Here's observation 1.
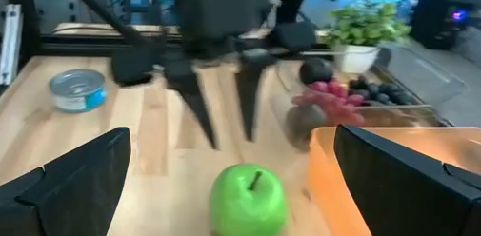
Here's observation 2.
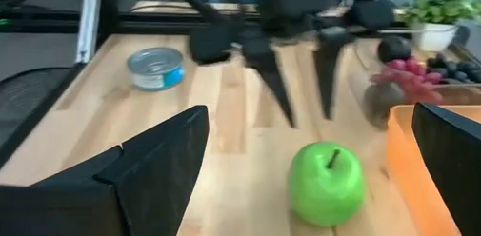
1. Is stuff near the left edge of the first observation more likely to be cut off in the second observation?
no
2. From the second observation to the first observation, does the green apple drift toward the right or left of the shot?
left
